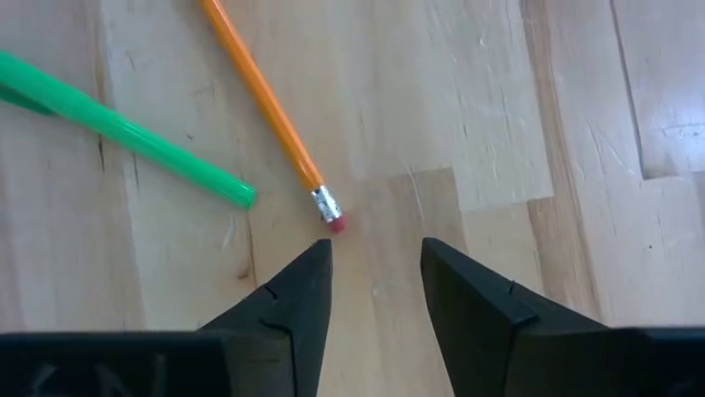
Is it a move to the right to line the TCP up with the green marker? Yes or no? -> no
pointing at the slim orange stick: required horizontal and vertical move
Answer in cm. Roughly is fine. Write numbers in words. -> left six centimetres and up six centimetres
vertical distance from gripper axis to the green marker (tool frame)? Answer in cm. Roughly is fine. Write numbers in words. -> up five centimetres
how much further does the gripper need to advance to be level with the green marker
Answer in cm. Roughly is fine. Write numbers in words. -> five centimetres
